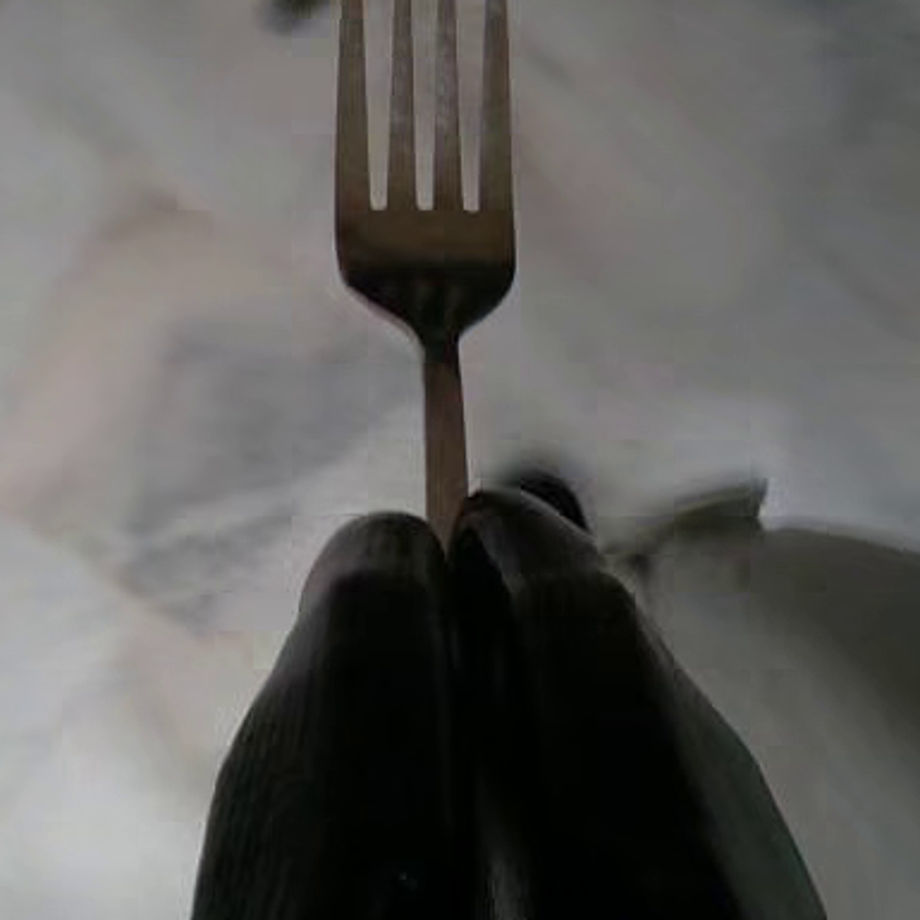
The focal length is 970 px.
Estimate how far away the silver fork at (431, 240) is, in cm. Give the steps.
Physical size ≈ 2.2 cm
Opposite edges: (338, 240), (512, 240)
Apparent size = 512 − 338 = 174 px
Depth = focal length × physical size / apparent size = 970 × 2.2 / 174 = 12.3 cm
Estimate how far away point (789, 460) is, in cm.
61.3
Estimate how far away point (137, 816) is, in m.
0.69
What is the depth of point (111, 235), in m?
0.72
